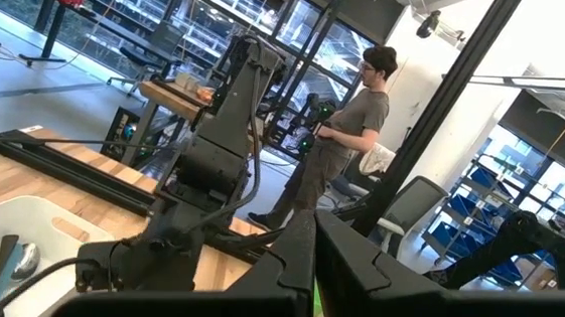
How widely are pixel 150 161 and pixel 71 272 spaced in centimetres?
226.5

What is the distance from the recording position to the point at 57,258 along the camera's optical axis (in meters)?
0.45

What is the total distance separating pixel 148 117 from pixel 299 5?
122.92 inches

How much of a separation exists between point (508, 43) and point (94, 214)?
13.703ft

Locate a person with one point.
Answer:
(340, 135)

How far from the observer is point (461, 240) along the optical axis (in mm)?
4121

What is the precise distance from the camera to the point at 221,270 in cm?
64.4

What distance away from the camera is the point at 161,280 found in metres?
0.28

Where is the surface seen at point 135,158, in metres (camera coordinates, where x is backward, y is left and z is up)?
(-2.138, 0.959, -0.002)

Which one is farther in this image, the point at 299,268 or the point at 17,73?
the point at 17,73

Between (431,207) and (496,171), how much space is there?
2730mm

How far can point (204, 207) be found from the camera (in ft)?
1.08

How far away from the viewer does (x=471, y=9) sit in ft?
12.63

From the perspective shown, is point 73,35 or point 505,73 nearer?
point 505,73

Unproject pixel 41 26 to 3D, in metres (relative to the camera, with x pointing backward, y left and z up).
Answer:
(-4.296, 3.127, 1.712)

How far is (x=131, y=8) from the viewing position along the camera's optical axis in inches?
166.94

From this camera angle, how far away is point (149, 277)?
0.925ft
